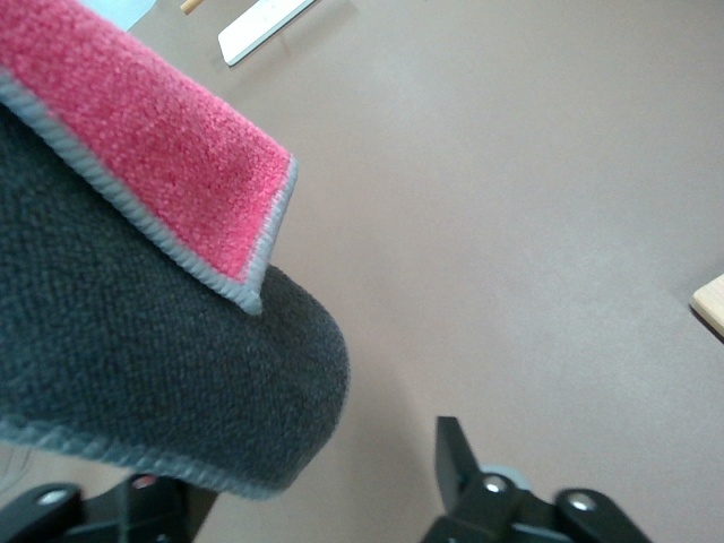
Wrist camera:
[request] Which side of the fingers is the small pale scrap at [707, 302] on, and how far over in mm?
[reply] right by 246
[request] Suppose you drive the end effector forward by 88 mm. Would you still come up short of the small pale scrap at [707, 302]?
[reply] yes
[request] up or down, end-effector frame, gripper line to the small pale scrap at [707, 302], how far
In mm, please.
[reply] up by 24
